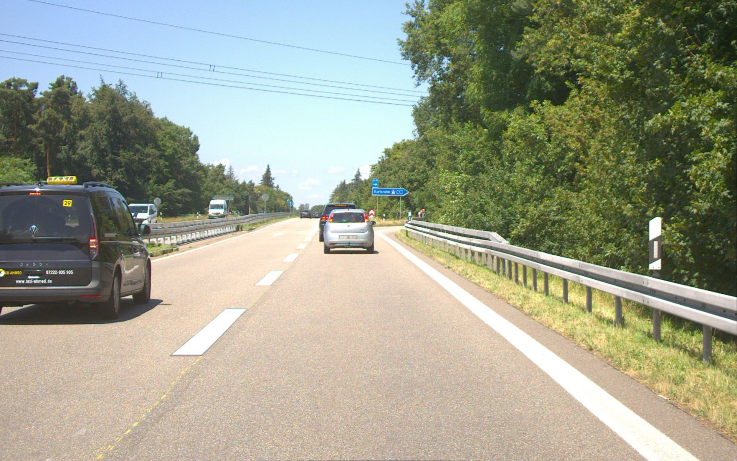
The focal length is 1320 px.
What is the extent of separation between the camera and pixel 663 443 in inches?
345

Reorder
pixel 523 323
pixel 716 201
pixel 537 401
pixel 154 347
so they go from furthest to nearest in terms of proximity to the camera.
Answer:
pixel 523 323, pixel 154 347, pixel 716 201, pixel 537 401

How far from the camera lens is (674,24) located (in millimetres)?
17264

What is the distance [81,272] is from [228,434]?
677cm

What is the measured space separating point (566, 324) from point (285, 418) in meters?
8.89

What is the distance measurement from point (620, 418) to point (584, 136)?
2506cm

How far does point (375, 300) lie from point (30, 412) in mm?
13207

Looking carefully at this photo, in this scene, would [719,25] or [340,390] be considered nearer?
[340,390]

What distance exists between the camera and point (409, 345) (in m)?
15.1

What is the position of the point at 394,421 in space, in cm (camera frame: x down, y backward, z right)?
(144, -971, 21)

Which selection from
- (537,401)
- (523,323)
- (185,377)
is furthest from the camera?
(523,323)

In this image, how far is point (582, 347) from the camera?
48.6 feet

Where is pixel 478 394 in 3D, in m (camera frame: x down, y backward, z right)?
(1.42, -11.20, 0.96)

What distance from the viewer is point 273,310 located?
2062cm

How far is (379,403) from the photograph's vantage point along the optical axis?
10.6m

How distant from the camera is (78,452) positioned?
8.36 meters

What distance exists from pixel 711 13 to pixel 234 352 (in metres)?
6.60

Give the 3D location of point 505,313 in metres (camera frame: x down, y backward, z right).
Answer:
(1.34, -20.19, 2.14)

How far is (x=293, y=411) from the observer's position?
33.1 feet

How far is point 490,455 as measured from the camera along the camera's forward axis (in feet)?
27.2

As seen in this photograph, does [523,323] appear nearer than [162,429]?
No

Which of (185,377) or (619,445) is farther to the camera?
(185,377)

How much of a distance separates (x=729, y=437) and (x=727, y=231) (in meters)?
6.92
